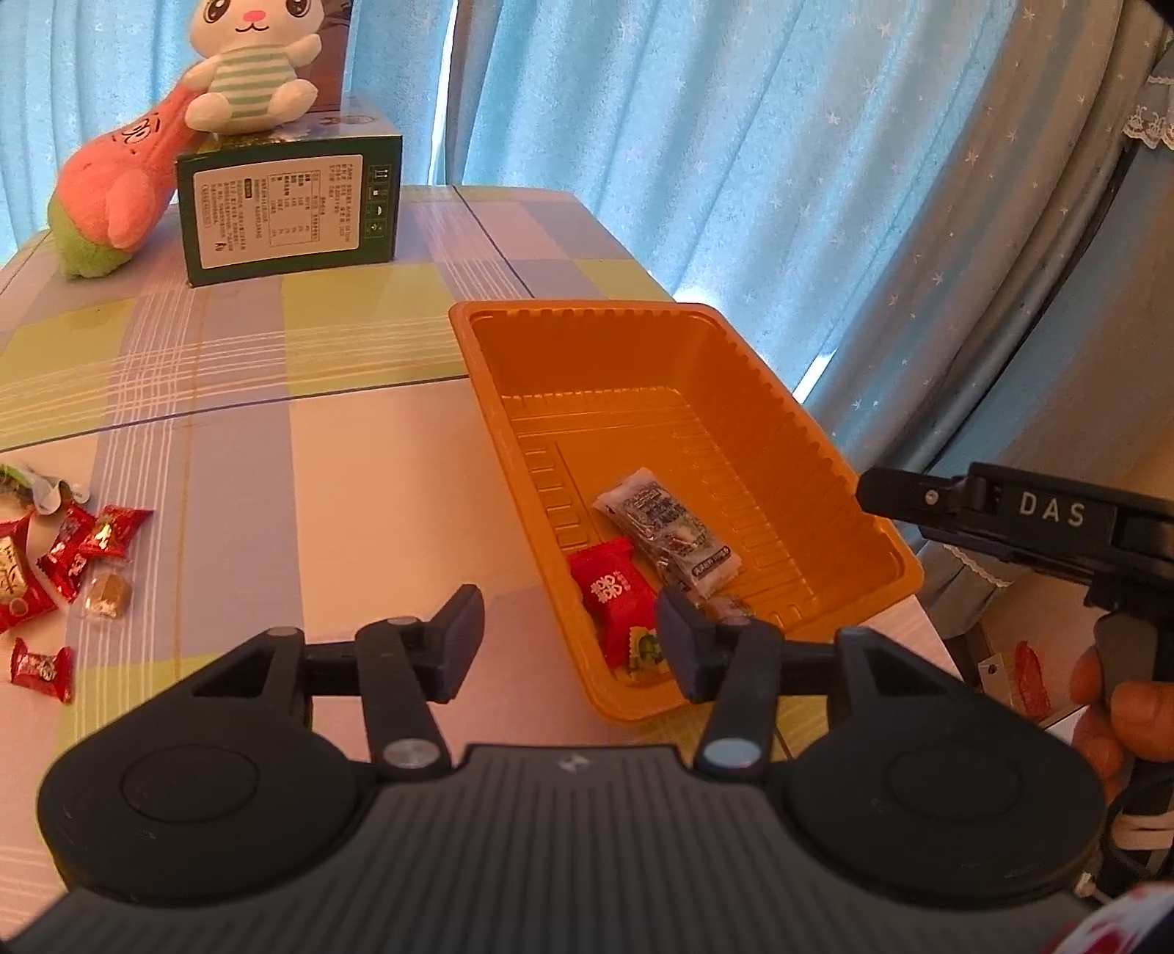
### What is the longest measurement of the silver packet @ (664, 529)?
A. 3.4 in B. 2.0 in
A

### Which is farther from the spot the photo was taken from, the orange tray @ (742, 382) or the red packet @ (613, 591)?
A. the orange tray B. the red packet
A

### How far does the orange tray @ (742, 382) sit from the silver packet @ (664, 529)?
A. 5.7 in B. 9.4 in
A

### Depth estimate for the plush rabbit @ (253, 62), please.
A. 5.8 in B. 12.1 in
B

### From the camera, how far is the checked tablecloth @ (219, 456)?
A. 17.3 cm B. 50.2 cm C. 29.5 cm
C

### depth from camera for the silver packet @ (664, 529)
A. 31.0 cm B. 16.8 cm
A

